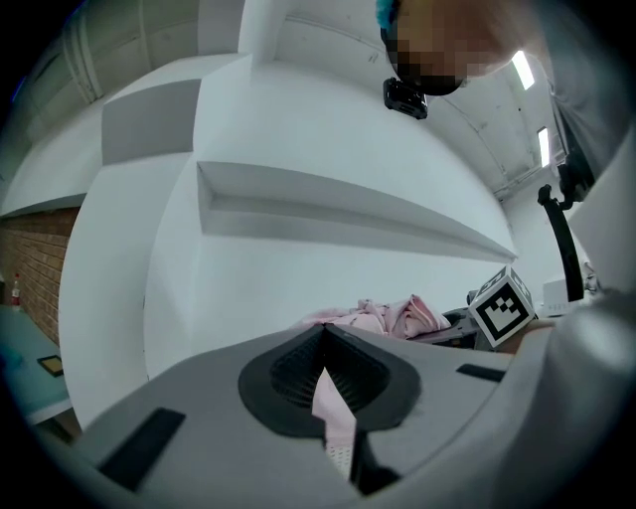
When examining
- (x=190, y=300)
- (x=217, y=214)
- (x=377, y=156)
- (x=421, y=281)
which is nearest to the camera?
(x=190, y=300)

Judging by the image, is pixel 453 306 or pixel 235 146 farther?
pixel 453 306

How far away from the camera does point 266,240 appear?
1.527 feet

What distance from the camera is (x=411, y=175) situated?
0.575 metres

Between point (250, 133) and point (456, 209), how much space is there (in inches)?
41.63

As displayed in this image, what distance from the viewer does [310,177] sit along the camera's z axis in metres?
0.407

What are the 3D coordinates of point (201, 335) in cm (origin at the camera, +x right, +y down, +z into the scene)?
(-33.1, 23.3, 32.3)

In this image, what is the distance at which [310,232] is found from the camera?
1.718ft

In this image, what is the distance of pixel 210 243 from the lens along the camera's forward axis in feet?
1.324

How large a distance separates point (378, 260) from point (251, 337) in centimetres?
52.1

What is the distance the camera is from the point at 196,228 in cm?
36.0

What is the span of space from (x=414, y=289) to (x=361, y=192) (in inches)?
19.45

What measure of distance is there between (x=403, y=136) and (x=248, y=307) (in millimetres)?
1159

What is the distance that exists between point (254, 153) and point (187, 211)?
237mm

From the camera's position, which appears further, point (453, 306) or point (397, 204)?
point (453, 306)

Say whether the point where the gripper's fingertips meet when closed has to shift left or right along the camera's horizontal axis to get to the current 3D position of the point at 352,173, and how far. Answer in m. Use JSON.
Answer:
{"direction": "right", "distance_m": 0.097}

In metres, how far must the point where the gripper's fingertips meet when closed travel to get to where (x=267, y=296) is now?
0.356

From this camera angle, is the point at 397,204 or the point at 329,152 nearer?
the point at 329,152

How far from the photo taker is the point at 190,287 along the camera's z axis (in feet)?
1.098

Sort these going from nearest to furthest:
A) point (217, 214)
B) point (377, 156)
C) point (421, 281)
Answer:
point (217, 214) → point (377, 156) → point (421, 281)

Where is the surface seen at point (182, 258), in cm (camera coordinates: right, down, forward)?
(-34.4, 1.7, 29.8)

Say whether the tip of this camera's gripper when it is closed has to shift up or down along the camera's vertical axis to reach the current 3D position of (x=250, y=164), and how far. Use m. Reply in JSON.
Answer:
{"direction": "up", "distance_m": 0.286}

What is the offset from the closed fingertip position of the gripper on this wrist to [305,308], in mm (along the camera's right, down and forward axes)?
(-51, 120, 332)

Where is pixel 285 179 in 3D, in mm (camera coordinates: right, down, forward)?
(-99, -215, 409)

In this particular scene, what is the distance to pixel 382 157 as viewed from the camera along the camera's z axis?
0.536 metres

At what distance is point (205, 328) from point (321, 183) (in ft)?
1.787

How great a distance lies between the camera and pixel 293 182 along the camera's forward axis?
423 millimetres
